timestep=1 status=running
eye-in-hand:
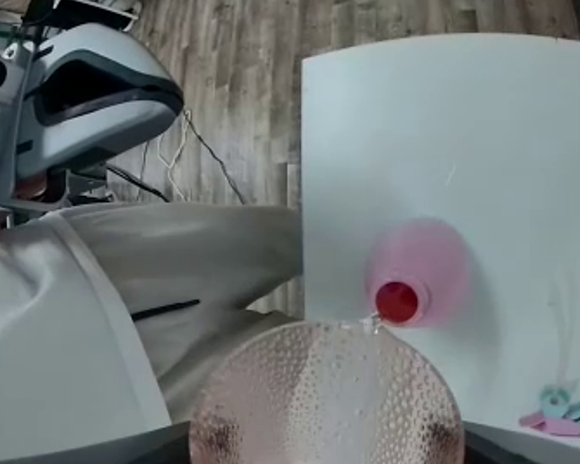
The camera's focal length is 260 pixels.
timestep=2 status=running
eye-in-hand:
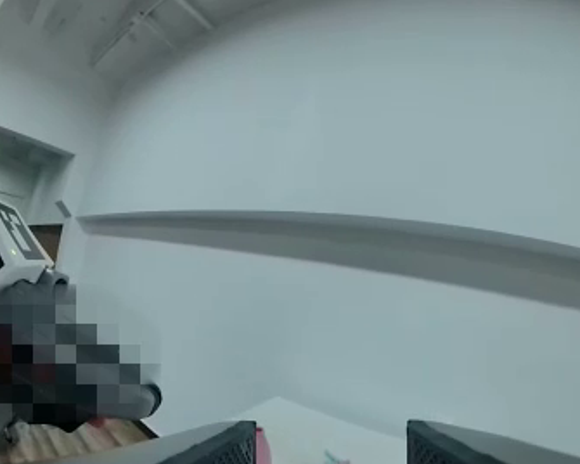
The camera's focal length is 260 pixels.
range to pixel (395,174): 84 cm
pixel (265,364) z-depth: 105 cm
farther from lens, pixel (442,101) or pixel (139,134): Pixel (139,134)
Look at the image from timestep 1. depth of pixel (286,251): 54 cm
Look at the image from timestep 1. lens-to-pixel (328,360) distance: 8 cm
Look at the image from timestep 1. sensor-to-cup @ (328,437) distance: 7 cm
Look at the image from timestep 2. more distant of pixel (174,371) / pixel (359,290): Pixel (174,371)
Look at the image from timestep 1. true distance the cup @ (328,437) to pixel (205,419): 4 cm
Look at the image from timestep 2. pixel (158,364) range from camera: 147 cm
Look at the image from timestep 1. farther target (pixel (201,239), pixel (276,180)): Pixel (276,180)
